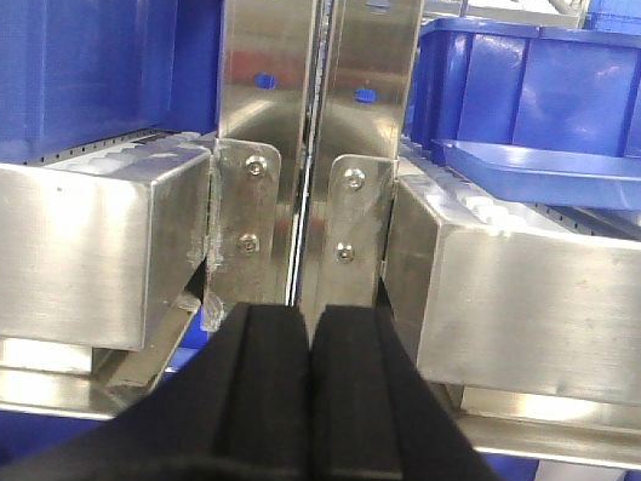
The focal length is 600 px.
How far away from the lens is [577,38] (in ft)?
2.288

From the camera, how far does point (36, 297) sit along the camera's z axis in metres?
0.232

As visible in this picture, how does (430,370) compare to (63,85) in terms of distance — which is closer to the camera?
(430,370)

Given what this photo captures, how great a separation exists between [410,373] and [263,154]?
0.264 m

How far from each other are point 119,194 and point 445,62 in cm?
57.8

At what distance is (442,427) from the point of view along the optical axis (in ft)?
0.265

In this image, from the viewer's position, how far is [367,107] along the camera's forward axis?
336 millimetres

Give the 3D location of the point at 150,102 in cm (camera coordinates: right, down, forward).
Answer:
(-16.9, -13.7, 58.7)

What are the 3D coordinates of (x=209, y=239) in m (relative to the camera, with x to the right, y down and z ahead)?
(-0.068, -0.001, 0.362)

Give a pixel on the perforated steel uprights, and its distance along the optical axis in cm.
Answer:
[313,75], 32.8 cm

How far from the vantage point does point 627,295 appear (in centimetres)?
24.4

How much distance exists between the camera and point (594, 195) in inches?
17.13

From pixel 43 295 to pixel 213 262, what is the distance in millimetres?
141

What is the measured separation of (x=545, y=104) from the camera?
2.340 ft

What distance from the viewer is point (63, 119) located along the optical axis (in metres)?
0.391

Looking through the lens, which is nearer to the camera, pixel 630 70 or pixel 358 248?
pixel 358 248

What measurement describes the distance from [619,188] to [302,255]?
0.246 meters

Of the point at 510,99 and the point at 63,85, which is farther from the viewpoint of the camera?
the point at 510,99
